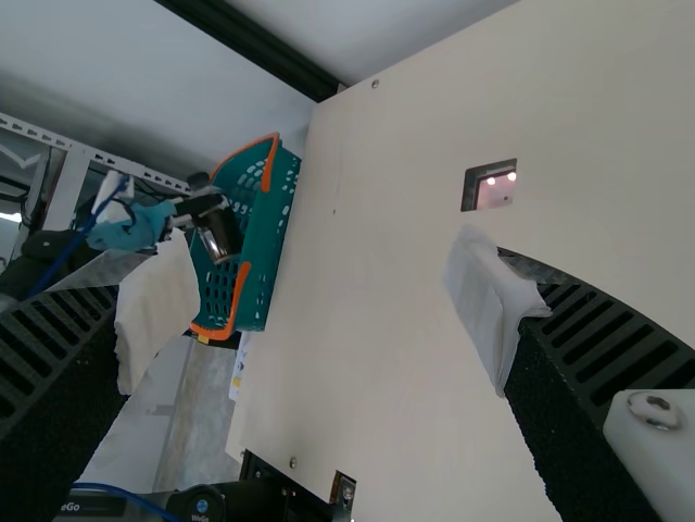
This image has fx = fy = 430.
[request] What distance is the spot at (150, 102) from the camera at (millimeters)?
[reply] about 1020 mm
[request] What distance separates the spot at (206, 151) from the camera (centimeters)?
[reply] about 125.6 cm
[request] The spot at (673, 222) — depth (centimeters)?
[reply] about 31.2 cm
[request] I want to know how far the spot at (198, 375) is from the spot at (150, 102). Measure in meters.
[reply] about 1.883 m
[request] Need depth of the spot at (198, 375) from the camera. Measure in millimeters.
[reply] about 2519 mm
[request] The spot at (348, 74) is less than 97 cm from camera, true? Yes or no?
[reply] yes
